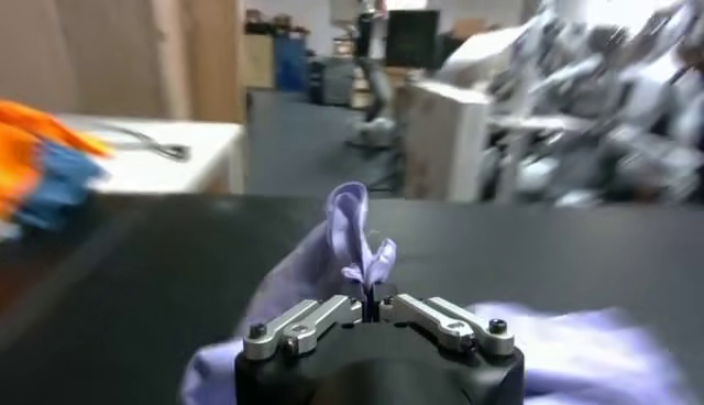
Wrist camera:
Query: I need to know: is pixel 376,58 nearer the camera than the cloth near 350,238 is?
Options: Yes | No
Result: No
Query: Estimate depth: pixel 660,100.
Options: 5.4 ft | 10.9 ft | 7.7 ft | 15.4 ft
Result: 5.4 ft
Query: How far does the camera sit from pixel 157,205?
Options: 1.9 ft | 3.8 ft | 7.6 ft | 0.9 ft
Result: 1.9 ft
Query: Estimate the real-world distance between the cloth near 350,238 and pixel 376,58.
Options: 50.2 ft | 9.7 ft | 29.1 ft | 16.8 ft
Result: 9.7 ft
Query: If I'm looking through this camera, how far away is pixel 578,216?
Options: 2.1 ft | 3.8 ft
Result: 2.1 ft
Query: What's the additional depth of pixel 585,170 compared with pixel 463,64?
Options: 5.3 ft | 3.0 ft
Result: 3.0 ft
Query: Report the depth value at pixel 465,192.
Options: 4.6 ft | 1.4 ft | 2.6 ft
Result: 4.6 ft
